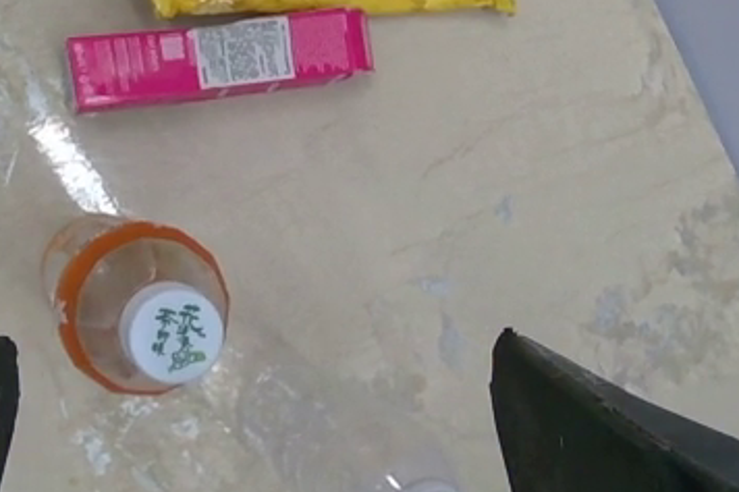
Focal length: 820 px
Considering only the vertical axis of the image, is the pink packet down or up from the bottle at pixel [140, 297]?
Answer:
Up.
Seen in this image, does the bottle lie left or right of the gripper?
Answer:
Left.
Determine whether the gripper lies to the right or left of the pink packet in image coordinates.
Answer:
Left.
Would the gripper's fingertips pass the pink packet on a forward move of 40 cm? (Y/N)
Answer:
Y.
